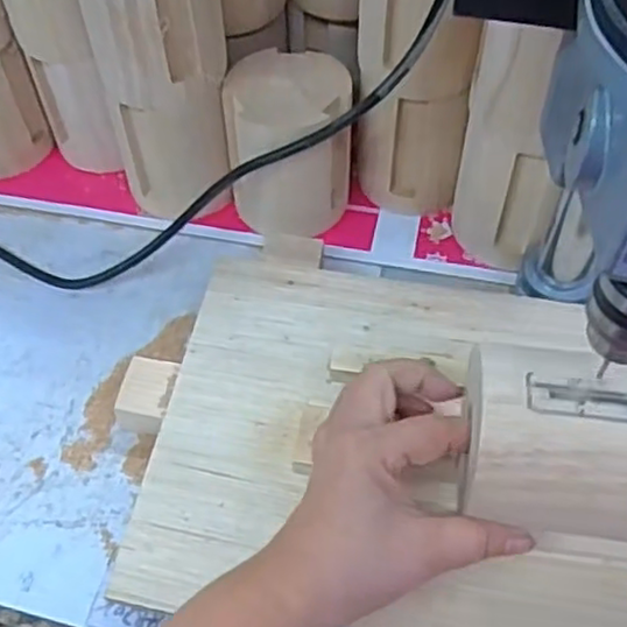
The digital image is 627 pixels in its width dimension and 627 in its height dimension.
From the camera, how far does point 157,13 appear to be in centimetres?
41.6

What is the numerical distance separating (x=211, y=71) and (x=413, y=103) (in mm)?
123

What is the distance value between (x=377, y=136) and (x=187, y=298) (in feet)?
0.528

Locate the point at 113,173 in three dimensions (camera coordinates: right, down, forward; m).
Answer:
(-0.149, -0.105, 0.573)

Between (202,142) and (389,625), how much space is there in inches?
11.71

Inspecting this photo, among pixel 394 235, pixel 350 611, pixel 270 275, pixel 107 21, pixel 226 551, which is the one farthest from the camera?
pixel 394 235

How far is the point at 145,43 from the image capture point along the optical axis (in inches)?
17.01

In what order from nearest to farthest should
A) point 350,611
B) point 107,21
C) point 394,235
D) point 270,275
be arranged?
point 350,611
point 107,21
point 270,275
point 394,235

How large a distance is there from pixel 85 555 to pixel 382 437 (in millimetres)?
183

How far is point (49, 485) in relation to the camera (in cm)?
43.3

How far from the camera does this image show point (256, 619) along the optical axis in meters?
0.312

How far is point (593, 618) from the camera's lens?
0.361 m

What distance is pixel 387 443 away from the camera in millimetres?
336

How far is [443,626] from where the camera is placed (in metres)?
0.368

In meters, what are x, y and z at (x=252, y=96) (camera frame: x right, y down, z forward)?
(-0.038, -0.133, 0.474)

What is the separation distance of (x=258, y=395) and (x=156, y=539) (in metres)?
0.092

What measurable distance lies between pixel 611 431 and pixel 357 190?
0.280 meters

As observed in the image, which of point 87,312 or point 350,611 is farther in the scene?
point 87,312

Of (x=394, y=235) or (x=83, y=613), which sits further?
(x=394, y=235)

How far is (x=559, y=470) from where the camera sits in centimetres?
32.3

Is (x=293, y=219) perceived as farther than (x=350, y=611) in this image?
Yes

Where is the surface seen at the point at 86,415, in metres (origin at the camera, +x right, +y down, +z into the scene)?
(-0.135, 0.061, 0.459)

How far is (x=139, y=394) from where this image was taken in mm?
439
